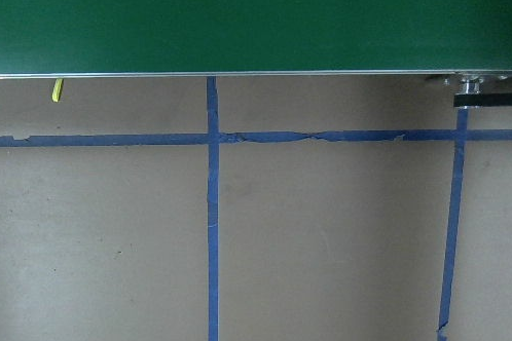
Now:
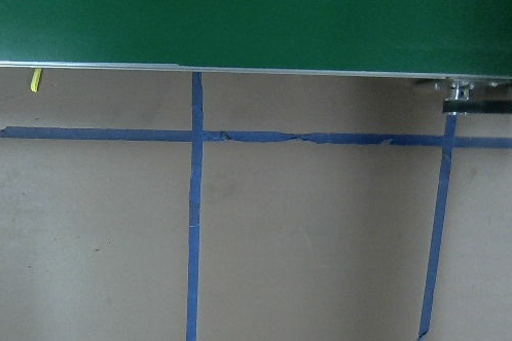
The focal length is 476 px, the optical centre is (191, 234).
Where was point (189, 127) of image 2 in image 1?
[205, 130]
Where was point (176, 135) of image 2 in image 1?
[193, 137]
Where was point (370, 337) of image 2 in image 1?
[390, 330]
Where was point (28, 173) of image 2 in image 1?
[51, 179]
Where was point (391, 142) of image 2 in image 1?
[403, 137]
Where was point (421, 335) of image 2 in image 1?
[440, 326]
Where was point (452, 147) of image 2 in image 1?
[465, 140]
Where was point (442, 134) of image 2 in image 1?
[454, 127]
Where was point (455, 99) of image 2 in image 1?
[466, 93]
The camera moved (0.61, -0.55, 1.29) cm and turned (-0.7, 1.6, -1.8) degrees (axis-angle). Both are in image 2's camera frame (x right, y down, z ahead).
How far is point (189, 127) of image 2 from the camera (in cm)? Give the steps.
Same point in image 1: (205, 130)
Lens distortion: small
Without the rotation = (205, 130) rotated by (0.7, -1.6, 1.8) degrees = (195, 124)
Disparity in x = 195 - 189 = 6 px, too small to triangulate
Depth by eye ≈ 43.9 cm
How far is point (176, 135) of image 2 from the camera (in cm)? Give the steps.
Same point in image 1: (193, 137)
Lens distortion: small
Without the rotation = (193, 137) rotated by (0.7, -1.6, 1.8) degrees = (183, 131)
Disparity in x = 183 - 176 = 7 px, too small to triangulate
Depth by eye ≈ 44.0 cm
